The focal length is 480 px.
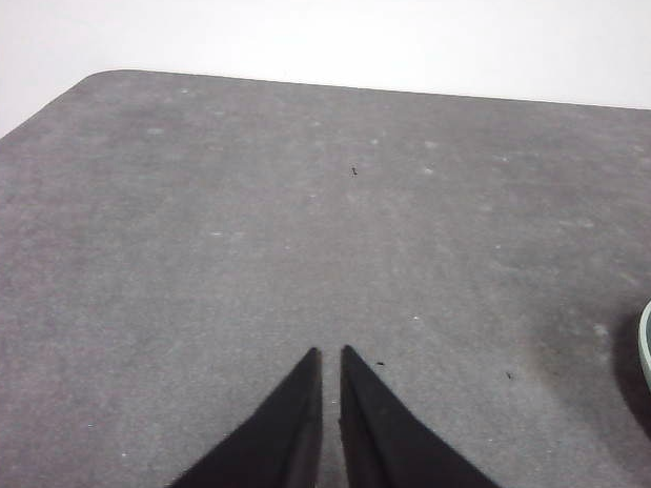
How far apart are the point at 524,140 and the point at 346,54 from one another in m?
0.28

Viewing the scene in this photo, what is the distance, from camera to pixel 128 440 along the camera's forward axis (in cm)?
21.9

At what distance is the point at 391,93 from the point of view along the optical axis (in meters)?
0.70

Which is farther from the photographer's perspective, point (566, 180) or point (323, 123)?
point (323, 123)

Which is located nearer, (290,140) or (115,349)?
(115,349)

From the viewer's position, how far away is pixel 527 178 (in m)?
0.49

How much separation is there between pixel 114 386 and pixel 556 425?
0.23m

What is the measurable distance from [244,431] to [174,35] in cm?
68.8

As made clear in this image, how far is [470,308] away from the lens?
314 mm

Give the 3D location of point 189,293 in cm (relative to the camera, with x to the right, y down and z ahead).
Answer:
(-8.6, 3.2, 30.4)

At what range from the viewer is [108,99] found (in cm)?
58.2

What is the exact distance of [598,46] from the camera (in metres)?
0.68

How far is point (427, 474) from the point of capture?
69mm

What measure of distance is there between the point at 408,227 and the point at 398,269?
2.38 inches

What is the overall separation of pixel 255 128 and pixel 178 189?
0.531 ft

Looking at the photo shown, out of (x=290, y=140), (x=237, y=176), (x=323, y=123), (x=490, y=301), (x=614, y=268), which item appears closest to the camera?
(x=490, y=301)

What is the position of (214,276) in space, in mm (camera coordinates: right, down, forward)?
(-74, 21, 320)

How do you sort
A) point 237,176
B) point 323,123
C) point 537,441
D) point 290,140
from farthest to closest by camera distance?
point 323,123 > point 290,140 > point 237,176 > point 537,441

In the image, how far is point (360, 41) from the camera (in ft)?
2.20

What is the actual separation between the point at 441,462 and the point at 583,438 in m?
0.21

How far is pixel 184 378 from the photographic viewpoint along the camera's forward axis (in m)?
0.25

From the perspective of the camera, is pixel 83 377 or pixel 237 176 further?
pixel 237 176

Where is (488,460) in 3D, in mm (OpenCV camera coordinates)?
(77, 102, 224)
